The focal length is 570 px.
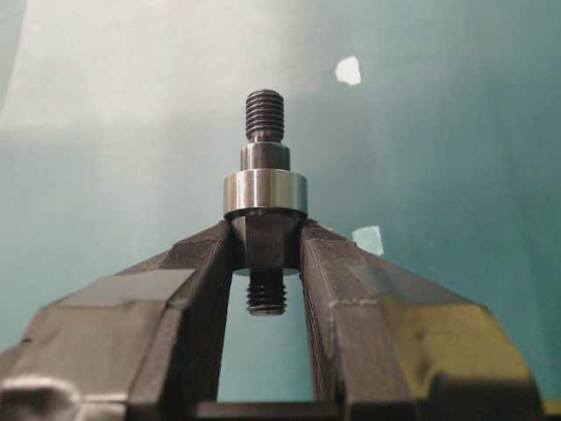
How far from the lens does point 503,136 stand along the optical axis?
24.3cm

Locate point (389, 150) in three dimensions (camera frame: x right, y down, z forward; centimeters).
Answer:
(4.9, -3.0, 24.9)

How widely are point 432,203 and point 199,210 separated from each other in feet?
0.327

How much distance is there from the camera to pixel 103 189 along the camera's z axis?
10.33 inches

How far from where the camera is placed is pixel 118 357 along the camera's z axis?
0.213 ft

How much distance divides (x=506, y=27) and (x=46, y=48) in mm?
232

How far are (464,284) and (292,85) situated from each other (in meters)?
0.121

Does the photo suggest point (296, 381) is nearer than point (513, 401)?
No

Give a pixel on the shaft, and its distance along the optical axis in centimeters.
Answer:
(263, 119), 16.2 centimeters

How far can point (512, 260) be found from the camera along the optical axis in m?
0.222

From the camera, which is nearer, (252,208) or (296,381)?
(252,208)

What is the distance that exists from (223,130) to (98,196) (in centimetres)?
6.5

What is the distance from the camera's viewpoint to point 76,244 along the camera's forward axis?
25.3 cm

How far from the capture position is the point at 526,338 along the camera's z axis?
0.688ft

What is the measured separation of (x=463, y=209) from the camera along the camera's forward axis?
9.19 inches

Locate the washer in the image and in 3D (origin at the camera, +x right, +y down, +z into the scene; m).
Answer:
(263,193), at (-0.004, -0.007, 0.155)

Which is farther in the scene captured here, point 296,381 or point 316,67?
point 316,67

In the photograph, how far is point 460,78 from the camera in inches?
10.15

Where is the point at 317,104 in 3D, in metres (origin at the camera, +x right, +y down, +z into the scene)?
(0.019, -0.053, 0.264)
